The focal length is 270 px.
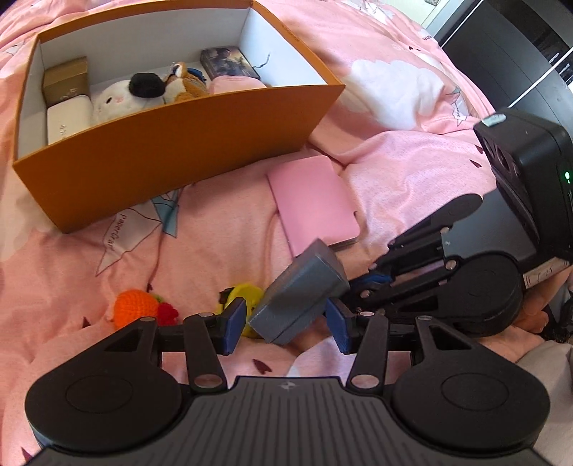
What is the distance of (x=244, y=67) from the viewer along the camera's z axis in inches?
12.69

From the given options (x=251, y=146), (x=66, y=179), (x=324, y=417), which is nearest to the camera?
(x=324, y=417)

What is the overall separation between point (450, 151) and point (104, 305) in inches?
15.63

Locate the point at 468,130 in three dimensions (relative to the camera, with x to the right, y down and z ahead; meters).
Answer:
(0.257, -0.155, 0.292)

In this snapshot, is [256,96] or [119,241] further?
[119,241]

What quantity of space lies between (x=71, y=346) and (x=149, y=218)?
142 mm

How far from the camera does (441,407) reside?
4.3 cm

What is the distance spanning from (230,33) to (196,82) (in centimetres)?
16.4

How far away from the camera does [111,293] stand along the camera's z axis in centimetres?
19.5

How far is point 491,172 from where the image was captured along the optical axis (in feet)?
0.78

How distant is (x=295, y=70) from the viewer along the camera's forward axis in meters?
0.28

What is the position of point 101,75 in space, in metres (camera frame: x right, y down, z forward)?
(-0.252, -0.223, 0.243)

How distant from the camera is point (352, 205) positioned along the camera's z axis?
0.910 ft

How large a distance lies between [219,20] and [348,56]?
189 mm

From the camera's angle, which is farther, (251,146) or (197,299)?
(251,146)

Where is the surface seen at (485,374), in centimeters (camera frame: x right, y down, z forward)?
(5.3, 3.6, 5.0)

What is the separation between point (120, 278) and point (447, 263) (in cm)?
25.7

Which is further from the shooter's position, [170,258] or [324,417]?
[170,258]

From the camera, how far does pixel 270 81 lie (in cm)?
32.1

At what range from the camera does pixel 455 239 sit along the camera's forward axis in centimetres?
15.6

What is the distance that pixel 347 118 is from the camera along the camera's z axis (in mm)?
321

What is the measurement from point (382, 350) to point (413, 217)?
0.723ft

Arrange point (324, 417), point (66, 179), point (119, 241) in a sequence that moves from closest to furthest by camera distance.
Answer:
1. point (324, 417)
2. point (66, 179)
3. point (119, 241)
